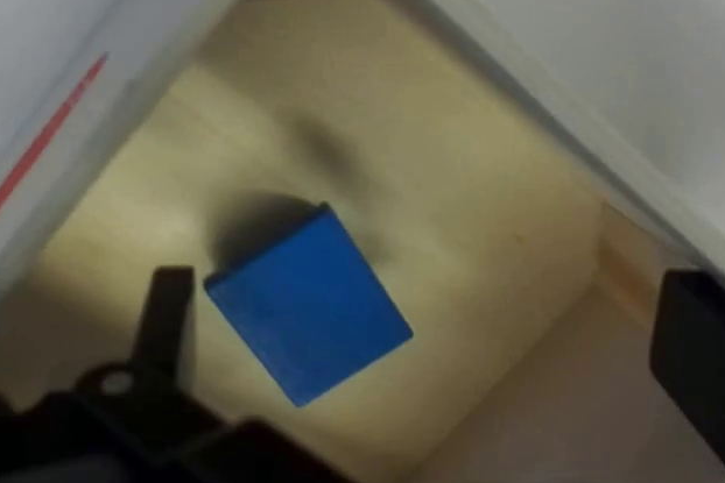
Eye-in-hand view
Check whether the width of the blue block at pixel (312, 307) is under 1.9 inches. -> Yes
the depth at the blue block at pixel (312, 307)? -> Around 17.8 centimeters.
